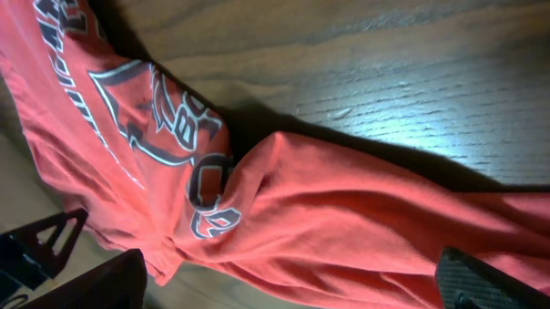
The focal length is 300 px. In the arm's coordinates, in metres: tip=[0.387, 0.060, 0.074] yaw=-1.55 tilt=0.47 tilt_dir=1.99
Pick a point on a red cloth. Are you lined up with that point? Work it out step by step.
Red cloth: at (319, 222)
Where the gripper would land: (354, 150)
Gap right in the image ≈ -0.013 m
Gap up in the image ≈ -0.052 m
Image right, in the arm's axes = (cos(yaw), sin(yaw)) = (cos(-1.55), sin(-1.55)) = (0.021, -1.000)
Image up, in the arm's axes = (-sin(yaw), cos(yaw)) = (1.000, 0.021)
Move = gap right × image right + gap up × image up = -0.013 × (0.021, -1.000) + (-0.052) × (1.000, 0.021) = (-0.052, 0.012) m
New position = tip + move = (0.387, 0.060) + (-0.052, 0.012) = (0.335, 0.072) m
Length of the move = √((-0.052)² + 0.012²) = 0.053 m
Lined up (within 0.02 m)? 0.053 ≥ 0.02, so no
